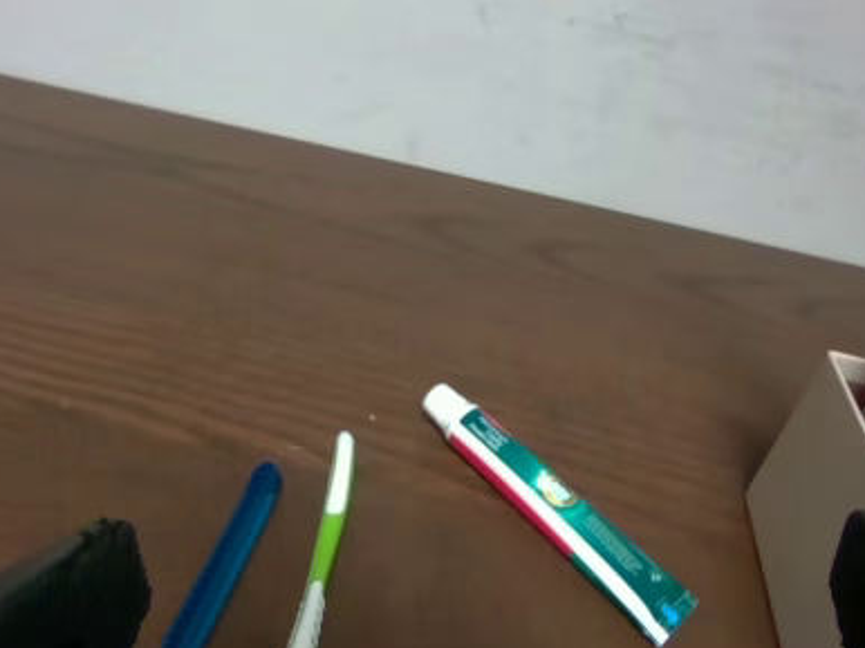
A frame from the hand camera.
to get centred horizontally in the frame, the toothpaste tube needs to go left.
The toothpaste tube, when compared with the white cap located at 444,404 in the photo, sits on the right.
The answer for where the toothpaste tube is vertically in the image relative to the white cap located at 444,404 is down.
